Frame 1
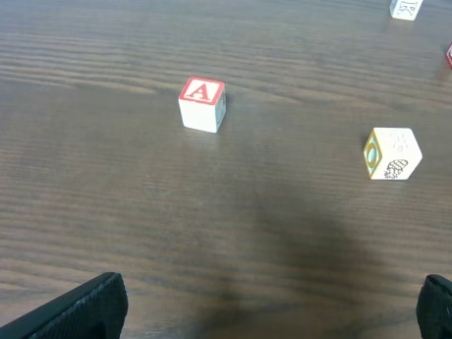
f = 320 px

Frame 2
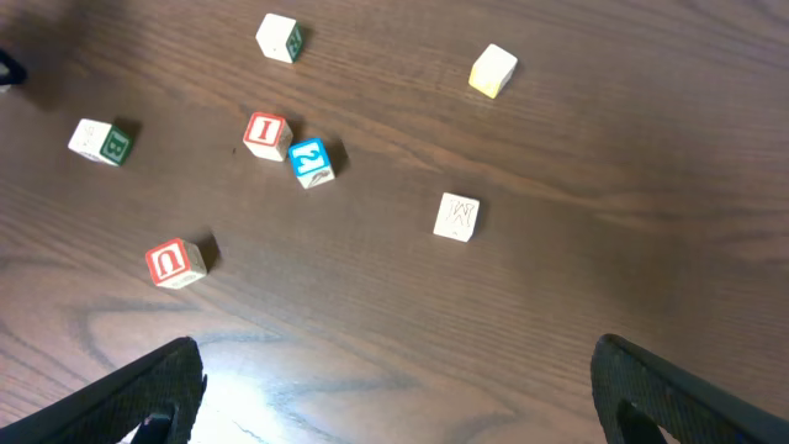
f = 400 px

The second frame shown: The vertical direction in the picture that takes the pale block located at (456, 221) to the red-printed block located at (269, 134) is up.
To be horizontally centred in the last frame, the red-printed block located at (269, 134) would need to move right.
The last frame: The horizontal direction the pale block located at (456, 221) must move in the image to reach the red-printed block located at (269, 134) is left.
